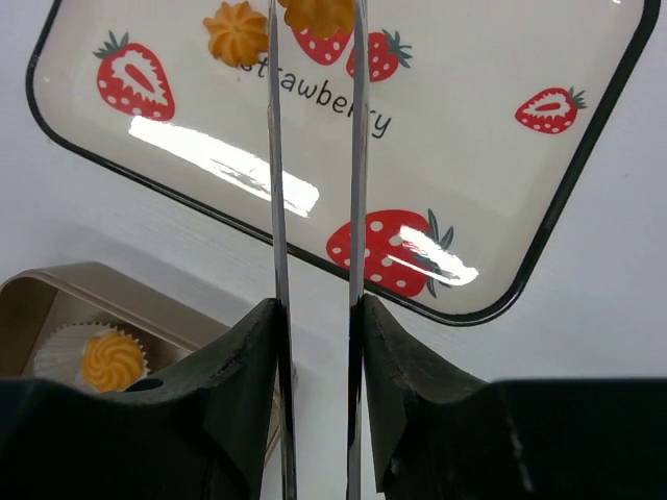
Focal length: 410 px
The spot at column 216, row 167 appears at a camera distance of 27.9 centimeters.
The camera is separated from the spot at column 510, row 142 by 27.2 centimeters.
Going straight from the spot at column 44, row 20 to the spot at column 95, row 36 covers 3.8 centimeters.
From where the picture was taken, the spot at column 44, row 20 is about 27.8 centimeters away.
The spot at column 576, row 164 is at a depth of 26.0 centimeters.
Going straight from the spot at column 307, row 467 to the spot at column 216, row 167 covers 22.1 centimeters.
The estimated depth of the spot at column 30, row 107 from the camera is 27.6 centimeters.
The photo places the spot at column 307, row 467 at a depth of 29.3 centimeters.
